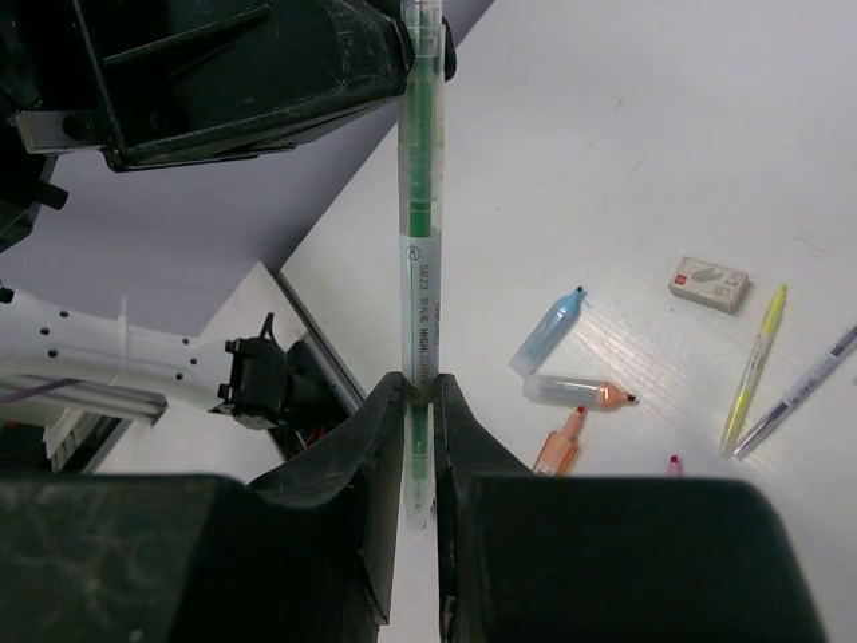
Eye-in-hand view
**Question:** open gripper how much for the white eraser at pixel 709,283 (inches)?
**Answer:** 1.4 inches.

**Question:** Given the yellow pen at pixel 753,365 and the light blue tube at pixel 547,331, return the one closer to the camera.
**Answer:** The yellow pen.

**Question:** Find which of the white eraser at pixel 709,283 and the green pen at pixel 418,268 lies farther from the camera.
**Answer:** The white eraser.

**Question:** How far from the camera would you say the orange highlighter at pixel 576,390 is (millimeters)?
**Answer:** 466 millimeters.

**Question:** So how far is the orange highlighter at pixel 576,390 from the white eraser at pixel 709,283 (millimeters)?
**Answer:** 142 millimeters.

